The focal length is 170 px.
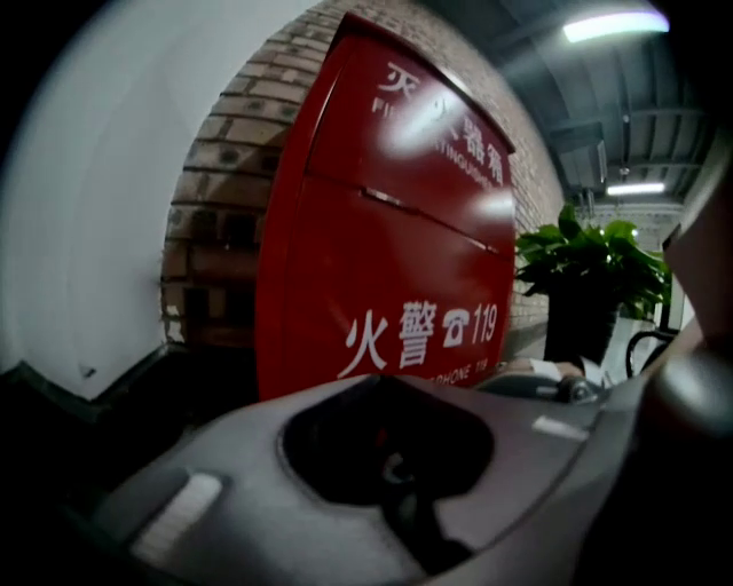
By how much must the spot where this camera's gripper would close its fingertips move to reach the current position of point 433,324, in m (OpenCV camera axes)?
(0.049, -0.020, 0.047)

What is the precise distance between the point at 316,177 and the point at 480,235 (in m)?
0.185

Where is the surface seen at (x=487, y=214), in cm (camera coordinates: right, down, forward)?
(14.6, -9.6, 18.7)

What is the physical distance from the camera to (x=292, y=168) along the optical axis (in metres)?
0.088

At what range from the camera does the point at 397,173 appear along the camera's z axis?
0.396ft

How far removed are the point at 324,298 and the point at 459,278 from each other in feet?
0.449

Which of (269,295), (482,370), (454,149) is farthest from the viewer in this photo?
(482,370)

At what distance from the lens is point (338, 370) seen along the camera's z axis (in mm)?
116

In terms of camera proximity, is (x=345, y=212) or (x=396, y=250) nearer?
(x=345, y=212)

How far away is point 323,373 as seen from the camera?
111 mm

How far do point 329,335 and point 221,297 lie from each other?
0.243m

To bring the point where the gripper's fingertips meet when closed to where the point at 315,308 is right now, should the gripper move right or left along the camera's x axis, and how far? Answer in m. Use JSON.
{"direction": "left", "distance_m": 0.044}

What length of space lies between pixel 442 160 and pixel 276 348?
21.5 cm

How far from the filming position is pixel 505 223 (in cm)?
21.7

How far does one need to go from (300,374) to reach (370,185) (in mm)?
139

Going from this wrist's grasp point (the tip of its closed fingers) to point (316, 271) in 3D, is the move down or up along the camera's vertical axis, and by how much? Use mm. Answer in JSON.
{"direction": "up", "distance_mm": 64}

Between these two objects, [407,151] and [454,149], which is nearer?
[407,151]

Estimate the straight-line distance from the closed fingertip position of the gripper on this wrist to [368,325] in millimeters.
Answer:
33

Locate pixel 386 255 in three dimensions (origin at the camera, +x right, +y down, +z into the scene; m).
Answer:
(0.010, -0.025, 0.125)

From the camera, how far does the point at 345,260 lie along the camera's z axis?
0.364ft

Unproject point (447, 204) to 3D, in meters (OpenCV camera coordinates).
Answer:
(0.071, -0.083, 0.150)

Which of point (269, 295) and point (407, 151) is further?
point (407, 151)

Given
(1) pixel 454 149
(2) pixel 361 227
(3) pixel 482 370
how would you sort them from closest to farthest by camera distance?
(2) pixel 361 227 → (1) pixel 454 149 → (3) pixel 482 370

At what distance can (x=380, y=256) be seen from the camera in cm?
12.3

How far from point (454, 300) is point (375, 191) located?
0.418 feet

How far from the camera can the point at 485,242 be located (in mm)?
188

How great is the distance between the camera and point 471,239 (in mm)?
173
